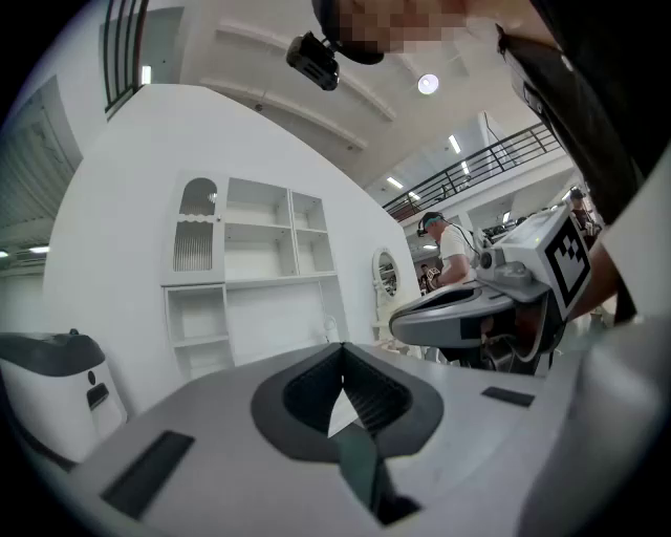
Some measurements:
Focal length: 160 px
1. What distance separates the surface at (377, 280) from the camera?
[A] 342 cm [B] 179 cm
[B]
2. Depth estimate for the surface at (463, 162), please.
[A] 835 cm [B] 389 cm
[B]
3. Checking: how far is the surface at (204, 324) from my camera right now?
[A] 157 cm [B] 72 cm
[B]
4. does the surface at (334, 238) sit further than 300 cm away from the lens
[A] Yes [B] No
[B]
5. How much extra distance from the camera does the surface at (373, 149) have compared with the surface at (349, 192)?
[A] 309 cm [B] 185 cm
[A]
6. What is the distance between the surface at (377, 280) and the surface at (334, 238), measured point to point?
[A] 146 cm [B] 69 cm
[B]
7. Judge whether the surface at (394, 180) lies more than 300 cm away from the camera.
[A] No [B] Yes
[B]
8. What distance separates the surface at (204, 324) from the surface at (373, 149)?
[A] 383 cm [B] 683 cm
[B]
